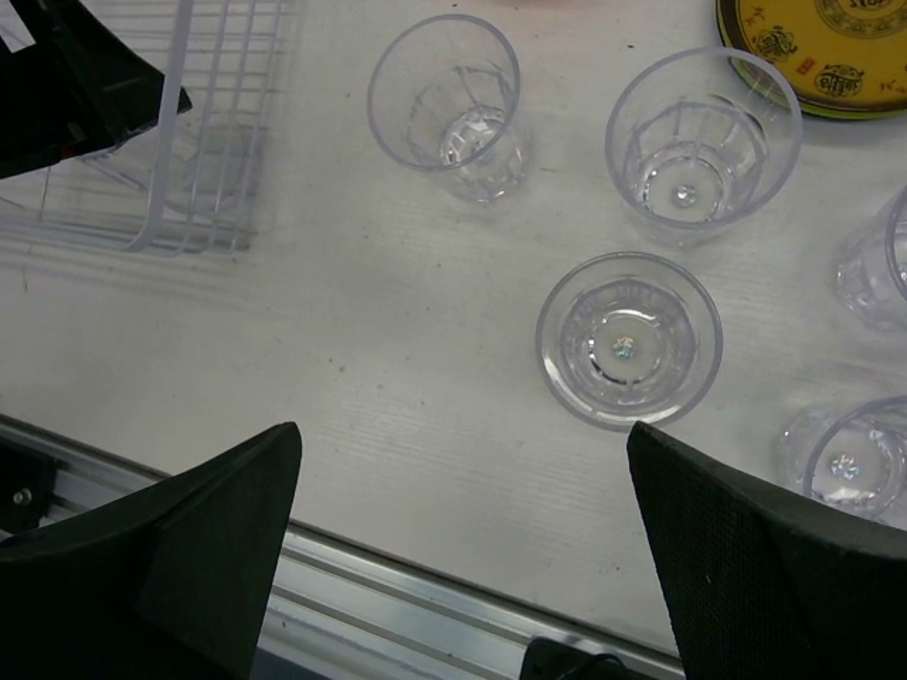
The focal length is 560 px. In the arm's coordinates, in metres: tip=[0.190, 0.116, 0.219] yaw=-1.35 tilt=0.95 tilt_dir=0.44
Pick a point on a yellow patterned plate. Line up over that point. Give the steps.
Yellow patterned plate: pixel (839, 50)
Going straight down, the gripper lands at: (561, 390)
Error right in the picture ≈ 0.153 m
Error up in the picture ≈ 0.185 m
Picture right, in the arm's axes = (cos(yaw), sin(yaw)) = (cos(-1.35), sin(-1.35)) = (0.219, -0.976)
Picture up, in the arm's axes = (-sin(yaw), cos(yaw)) = (0.976, 0.219)
Move = error right · picture right + error up · picture up = 0.153 · (0.219, -0.976) + 0.185 · (0.976, 0.219) = (0.214, -0.109) m
Target = tip + move = (0.190, 0.116) + (0.214, -0.109) = (0.404, 0.007) m
Distance to move = √(0.214² + (-0.109)²) = 0.240 m
Already lined up (within 0.02 m)? 0.240 ≥ 0.02, so no
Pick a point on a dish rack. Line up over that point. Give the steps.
Dish rack: pixel (190, 206)
Going straight down, the gripper lands at: (561, 390)
Error right in the picture ≈ -0.285 m
Error up in the picture ≈ 0.140 m
Picture right, in the arm's axes = (cos(yaw), sin(yaw)) = (cos(-1.35), sin(-1.35)) = (0.219, -0.976)
Picture up, in the arm's axes = (-sin(yaw), cos(yaw)) = (0.976, 0.219)
Move = error right · picture right + error up · picture up = -0.285 · (0.219, -0.976) + 0.140 · (0.976, 0.219) = (0.074, 0.309) m
Target = tip + move = (0.190, 0.116) + (0.074, 0.309) = (0.264, 0.425) m
Distance to move = √(0.074² + 0.309²) = 0.318 m
Already lined up (within 0.02 m)? 0.318 ≥ 0.02, so no
